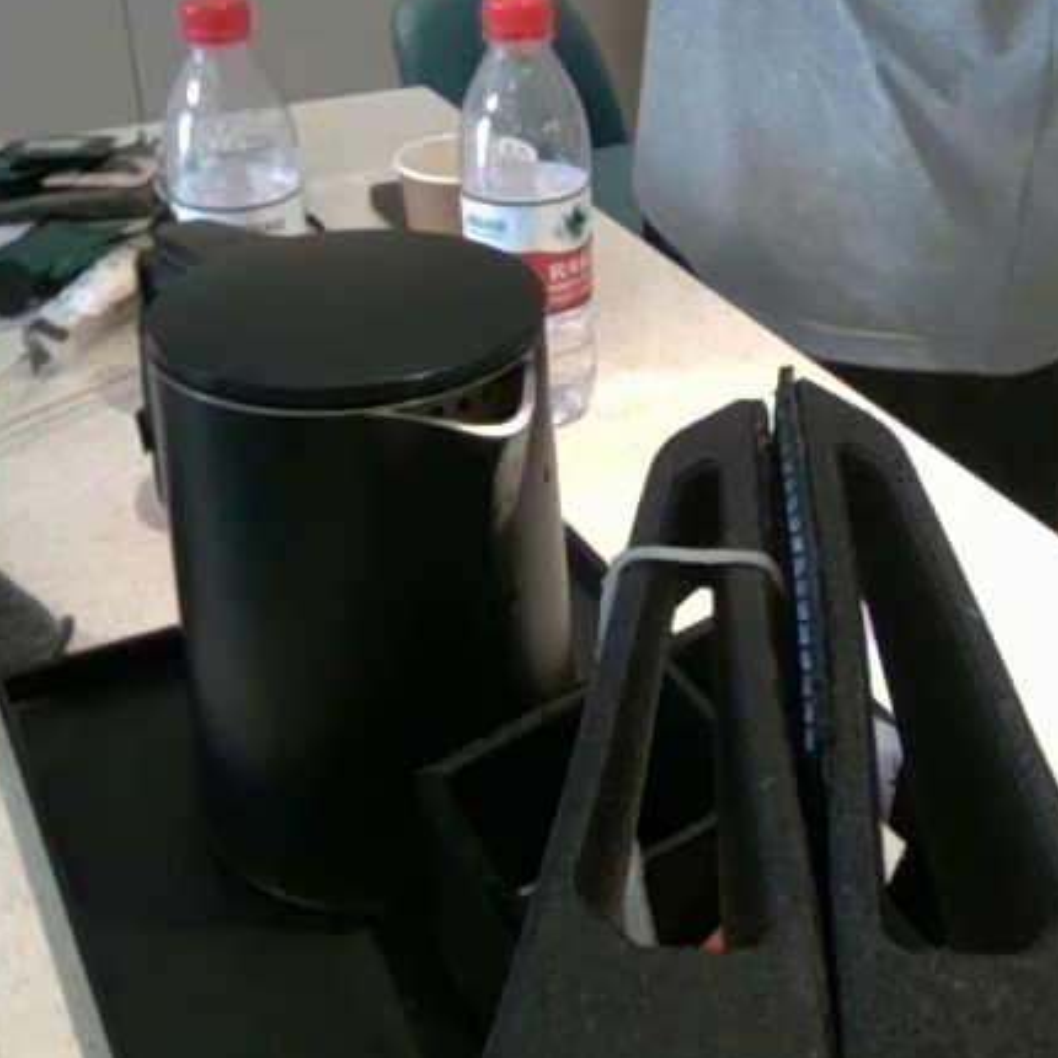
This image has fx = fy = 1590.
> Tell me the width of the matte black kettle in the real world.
11.8 centimeters
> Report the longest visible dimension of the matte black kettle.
18.7 centimeters
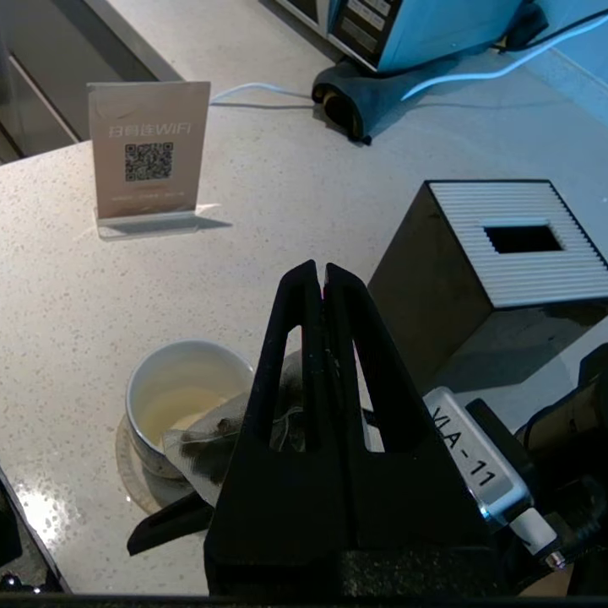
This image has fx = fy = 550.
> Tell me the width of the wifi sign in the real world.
9.8 centimeters
